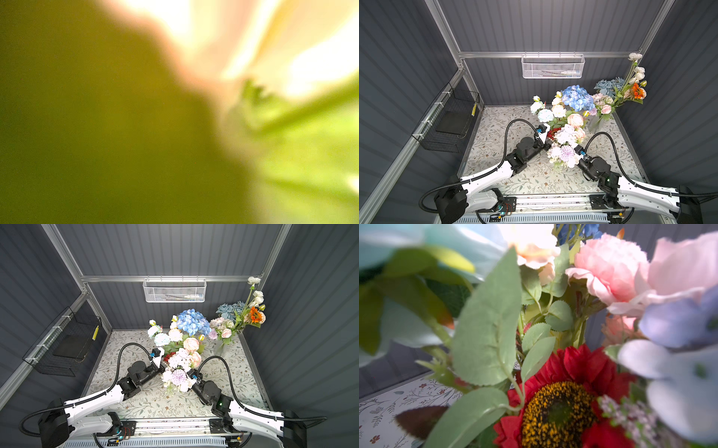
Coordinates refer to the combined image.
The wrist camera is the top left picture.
The estimated depth of pixel (230, 211) from the camera is 3.3cm.
Pixel (208, 188) is at a depth of 3.4cm.
From the lens, pixel (146, 179) is about 3.1cm away.
From the viewpoint of this photo, pixel (134, 198) is 2.8cm away.
